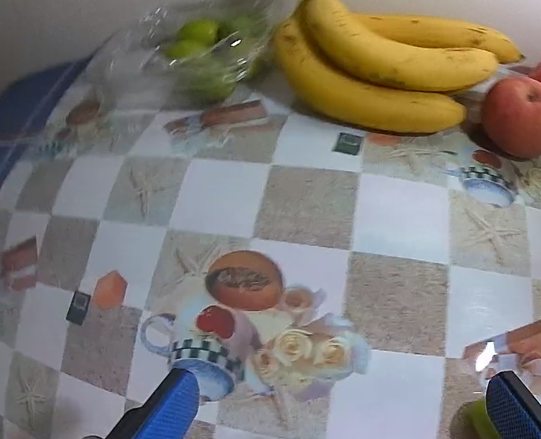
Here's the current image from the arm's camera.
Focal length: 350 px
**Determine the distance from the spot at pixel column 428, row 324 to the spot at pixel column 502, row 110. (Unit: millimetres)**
179 mm

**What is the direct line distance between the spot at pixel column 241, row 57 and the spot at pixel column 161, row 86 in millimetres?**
103 mm

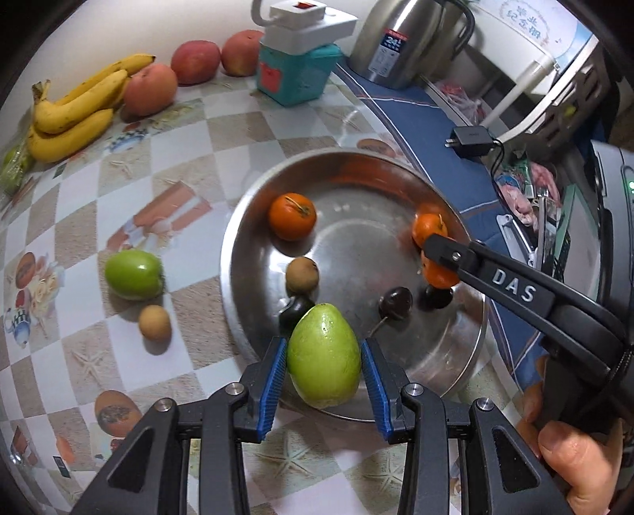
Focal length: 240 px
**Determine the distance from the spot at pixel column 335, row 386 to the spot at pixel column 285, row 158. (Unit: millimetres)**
208 mm

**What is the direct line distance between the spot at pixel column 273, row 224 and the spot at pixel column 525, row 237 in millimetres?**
359 mm

